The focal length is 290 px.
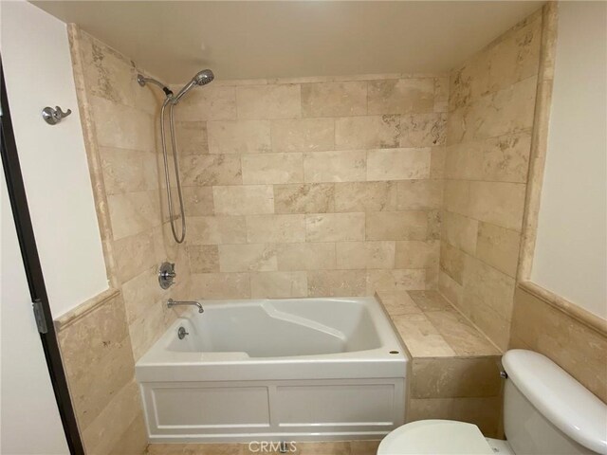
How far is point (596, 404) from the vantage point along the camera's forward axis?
2.95 ft

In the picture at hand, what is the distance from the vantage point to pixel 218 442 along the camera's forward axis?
1.67m

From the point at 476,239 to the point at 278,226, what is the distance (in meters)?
1.32

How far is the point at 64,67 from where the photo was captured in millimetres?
1198

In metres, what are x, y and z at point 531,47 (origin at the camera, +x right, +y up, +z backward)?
(0.98, 0.77, -1.23)

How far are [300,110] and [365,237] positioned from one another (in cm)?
105

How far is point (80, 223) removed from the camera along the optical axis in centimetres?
124

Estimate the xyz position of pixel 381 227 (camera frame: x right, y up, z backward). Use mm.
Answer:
(598, -4, -2193)

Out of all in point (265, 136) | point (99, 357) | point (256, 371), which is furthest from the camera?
point (265, 136)

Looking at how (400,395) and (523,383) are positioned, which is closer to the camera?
(523,383)

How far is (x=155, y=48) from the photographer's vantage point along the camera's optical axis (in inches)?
58.1

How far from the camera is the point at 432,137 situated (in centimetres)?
206

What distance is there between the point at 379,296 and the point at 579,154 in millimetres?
1484

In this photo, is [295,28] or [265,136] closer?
[295,28]

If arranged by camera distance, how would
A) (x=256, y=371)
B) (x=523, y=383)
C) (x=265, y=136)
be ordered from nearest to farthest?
(x=523, y=383)
(x=256, y=371)
(x=265, y=136)

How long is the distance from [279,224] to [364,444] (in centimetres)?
148

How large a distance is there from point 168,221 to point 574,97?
7.20ft

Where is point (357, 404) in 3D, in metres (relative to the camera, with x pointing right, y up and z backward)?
(0.30, -1.00, -1.62)

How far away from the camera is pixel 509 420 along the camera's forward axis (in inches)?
44.5

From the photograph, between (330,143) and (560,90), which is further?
(330,143)

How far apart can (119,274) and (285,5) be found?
143 cm

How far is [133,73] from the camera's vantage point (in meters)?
1.62

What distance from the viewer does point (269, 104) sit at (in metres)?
2.03
